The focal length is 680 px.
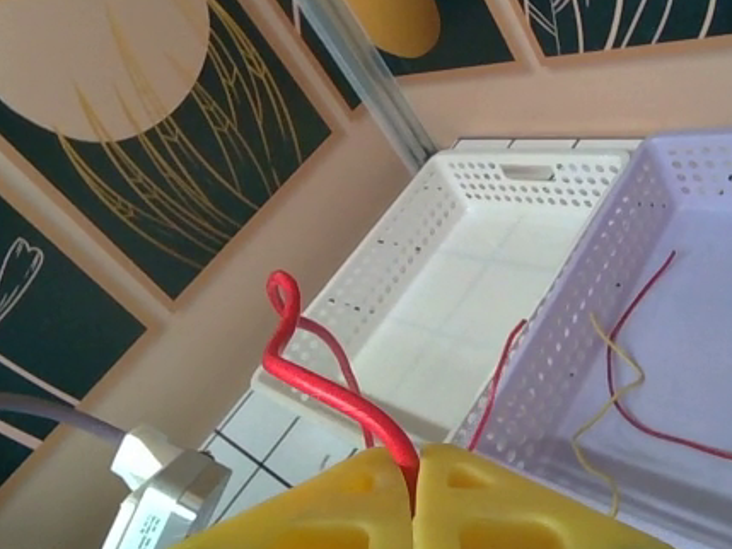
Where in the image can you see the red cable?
(348, 404)

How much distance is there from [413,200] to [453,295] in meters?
0.122

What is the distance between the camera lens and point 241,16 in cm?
81.2

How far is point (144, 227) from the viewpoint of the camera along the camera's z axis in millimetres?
781

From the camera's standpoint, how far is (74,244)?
73.8cm

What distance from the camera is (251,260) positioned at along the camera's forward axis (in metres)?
0.866

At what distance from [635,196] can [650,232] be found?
40 millimetres

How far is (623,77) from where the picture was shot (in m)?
0.672

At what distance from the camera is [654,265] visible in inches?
22.72

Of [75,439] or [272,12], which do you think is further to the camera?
[272,12]

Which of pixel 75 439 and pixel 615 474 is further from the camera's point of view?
pixel 75 439

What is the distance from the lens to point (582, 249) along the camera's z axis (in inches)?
20.88

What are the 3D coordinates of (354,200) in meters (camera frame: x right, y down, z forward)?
(-0.016, -0.105, 0.949)

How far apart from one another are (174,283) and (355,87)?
0.358 m

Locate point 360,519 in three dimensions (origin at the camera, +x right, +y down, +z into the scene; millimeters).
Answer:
(0, 26, 73)

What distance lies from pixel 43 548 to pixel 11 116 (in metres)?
0.461

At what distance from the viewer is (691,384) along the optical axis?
0.486 m
